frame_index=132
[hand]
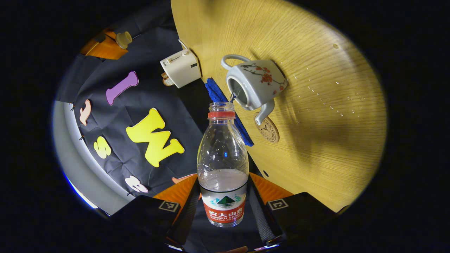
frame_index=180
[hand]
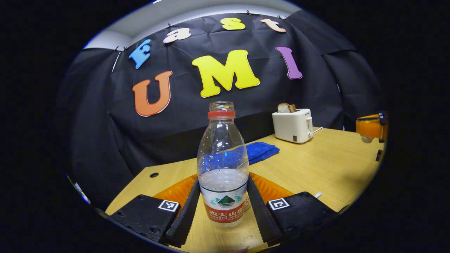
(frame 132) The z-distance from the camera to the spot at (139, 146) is 55.9 cm.
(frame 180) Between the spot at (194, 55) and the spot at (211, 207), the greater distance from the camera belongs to the spot at (194, 55).
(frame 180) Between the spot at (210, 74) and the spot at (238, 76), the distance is 15.0 cm.
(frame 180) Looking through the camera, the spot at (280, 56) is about 55.3 cm away.
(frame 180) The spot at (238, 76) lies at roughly 55.9 cm from the camera.
